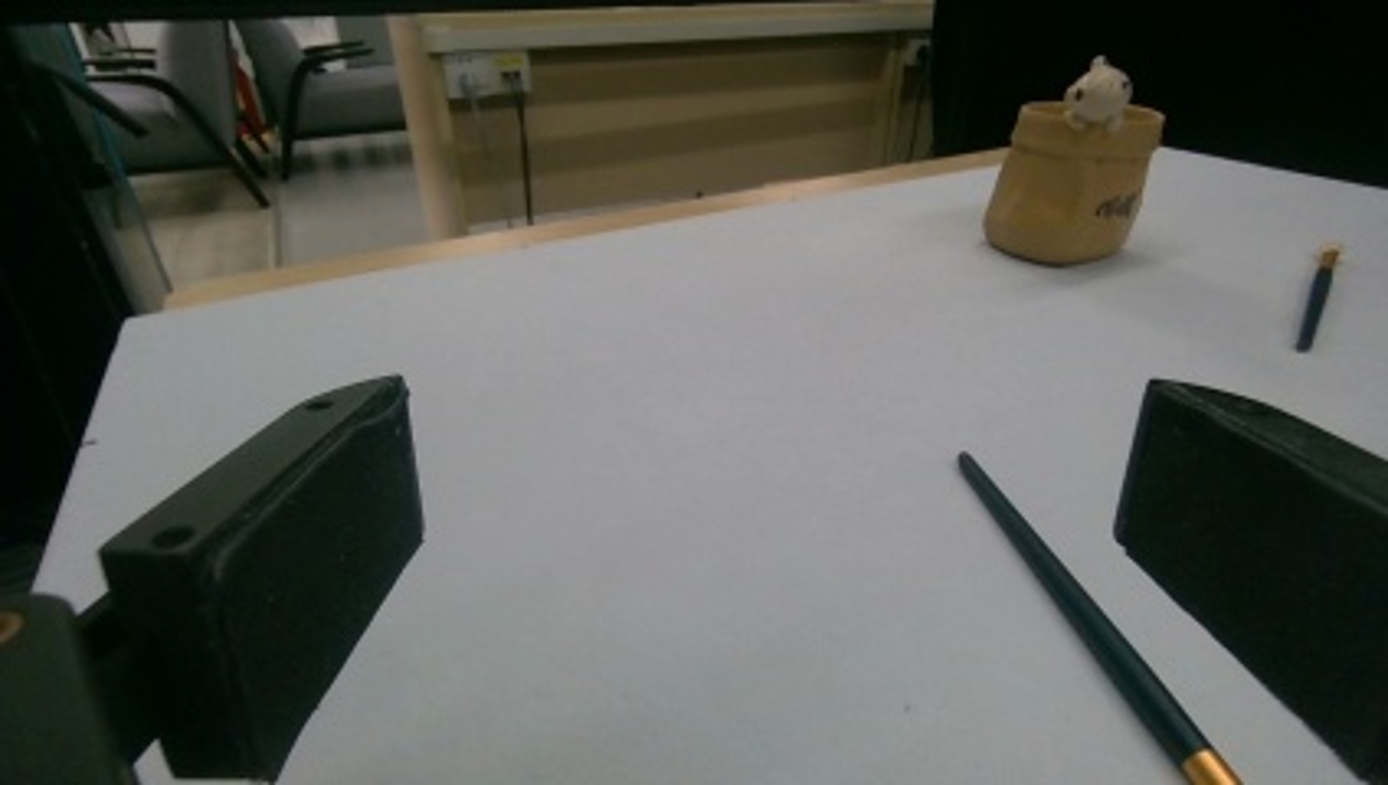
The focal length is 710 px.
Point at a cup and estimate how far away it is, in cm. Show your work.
Position in the image: (1072, 178)
Opposite edges: (1005, 159), (1140, 199)
Size in the image = √((1140 - 1005)² + (199 - 159)²) = 141 px
Actual size ≈ 7.6 cm
Depth = focal length × actual size / size in the image = 710 × 7.6 / 141 = 38.3 cm
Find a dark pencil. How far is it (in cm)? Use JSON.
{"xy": [1140, 685], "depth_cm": 15.9}
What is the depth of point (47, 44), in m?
1.049
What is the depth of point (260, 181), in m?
3.209
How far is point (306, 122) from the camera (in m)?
3.276
